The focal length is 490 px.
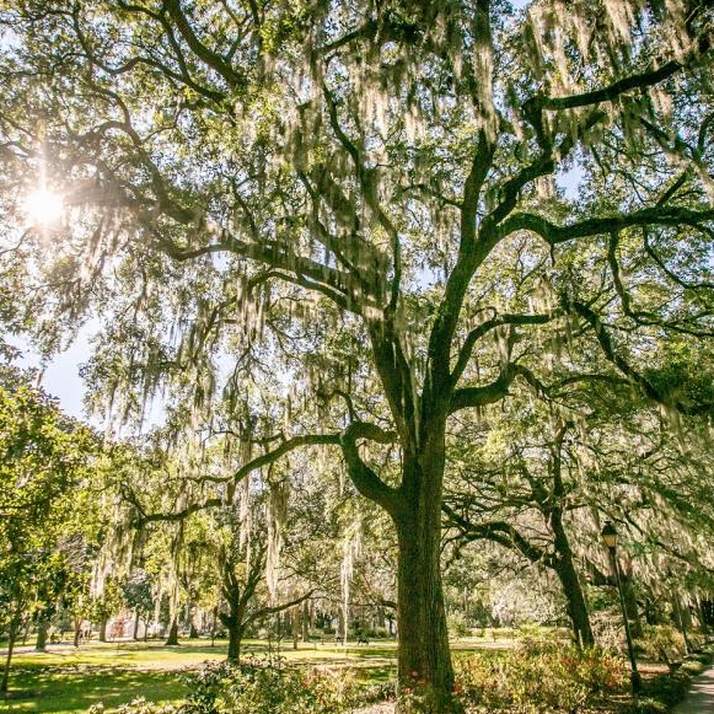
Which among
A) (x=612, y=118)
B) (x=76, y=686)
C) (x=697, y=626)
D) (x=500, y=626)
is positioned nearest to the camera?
(x=612, y=118)

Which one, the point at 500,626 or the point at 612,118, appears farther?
the point at 500,626

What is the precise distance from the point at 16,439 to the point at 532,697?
32.9 ft

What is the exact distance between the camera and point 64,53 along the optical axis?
803 cm

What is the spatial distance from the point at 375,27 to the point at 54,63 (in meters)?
5.35

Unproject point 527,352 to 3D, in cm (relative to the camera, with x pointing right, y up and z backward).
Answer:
(341, 9, -997)

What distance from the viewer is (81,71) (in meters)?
8.25

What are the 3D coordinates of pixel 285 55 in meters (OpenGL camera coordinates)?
(-1.08, 4.55, -7.57)

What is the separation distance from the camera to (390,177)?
301 inches

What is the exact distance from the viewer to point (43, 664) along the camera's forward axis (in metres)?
19.2

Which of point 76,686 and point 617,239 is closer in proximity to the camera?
point 617,239

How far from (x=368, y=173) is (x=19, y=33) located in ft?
19.9

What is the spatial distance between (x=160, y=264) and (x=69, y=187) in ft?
7.61

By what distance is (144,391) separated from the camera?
832 cm

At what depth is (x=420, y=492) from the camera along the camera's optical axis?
7.69m

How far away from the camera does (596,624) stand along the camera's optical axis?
20.9 m

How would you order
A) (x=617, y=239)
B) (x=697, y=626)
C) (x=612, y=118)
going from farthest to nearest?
(x=697, y=626), (x=617, y=239), (x=612, y=118)

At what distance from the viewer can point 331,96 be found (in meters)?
7.82

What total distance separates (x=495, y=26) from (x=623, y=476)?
1062 centimetres

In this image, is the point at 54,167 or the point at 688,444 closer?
the point at 54,167

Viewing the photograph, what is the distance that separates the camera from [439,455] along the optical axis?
26.1ft

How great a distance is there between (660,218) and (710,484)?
10288 mm

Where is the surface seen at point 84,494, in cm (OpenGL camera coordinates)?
(-585, -295, -1039)
